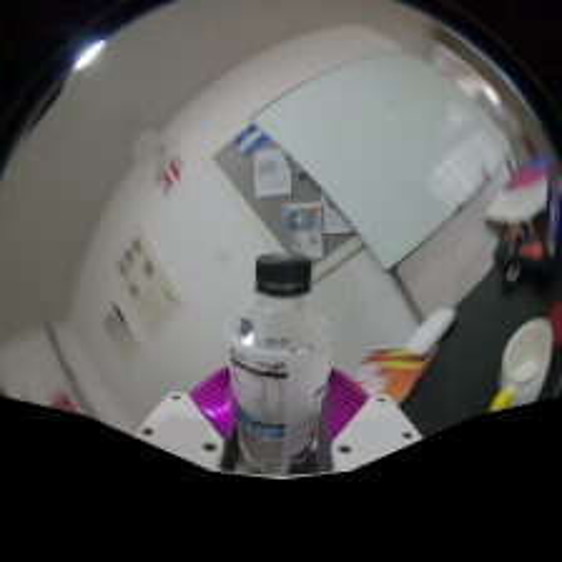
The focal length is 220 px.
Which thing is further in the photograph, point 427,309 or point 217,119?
point 217,119

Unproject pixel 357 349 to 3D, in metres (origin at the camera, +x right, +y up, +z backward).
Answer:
(0.447, -0.410, -1.192)

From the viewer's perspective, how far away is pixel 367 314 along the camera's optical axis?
1.152 meters

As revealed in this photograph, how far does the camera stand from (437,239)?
0.966m

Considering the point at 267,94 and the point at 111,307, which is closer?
the point at 267,94

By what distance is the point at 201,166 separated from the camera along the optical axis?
49.36 inches

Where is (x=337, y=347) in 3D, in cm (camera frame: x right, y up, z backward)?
(32.9, -39.5, -122.2)

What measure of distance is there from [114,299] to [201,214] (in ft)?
4.264

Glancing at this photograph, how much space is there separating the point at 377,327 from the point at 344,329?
0.192 metres

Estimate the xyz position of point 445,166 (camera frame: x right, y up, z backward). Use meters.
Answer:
(0.642, 0.444, -0.578)

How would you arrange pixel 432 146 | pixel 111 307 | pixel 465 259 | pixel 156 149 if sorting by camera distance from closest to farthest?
pixel 432 146
pixel 465 259
pixel 156 149
pixel 111 307

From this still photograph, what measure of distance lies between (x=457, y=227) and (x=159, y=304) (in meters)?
2.084

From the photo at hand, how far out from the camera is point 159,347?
1.565 m

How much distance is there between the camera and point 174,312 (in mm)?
1461

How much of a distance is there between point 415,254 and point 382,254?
0.492m

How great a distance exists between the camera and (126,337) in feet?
5.486

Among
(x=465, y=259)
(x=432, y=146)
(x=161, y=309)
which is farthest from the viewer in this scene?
(x=161, y=309)

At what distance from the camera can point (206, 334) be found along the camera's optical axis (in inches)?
55.98

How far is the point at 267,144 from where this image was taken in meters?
1.115

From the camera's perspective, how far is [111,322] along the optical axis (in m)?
1.714

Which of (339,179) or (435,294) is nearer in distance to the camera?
(339,179)

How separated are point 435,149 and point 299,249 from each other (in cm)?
87.0

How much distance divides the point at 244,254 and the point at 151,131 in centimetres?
135.5
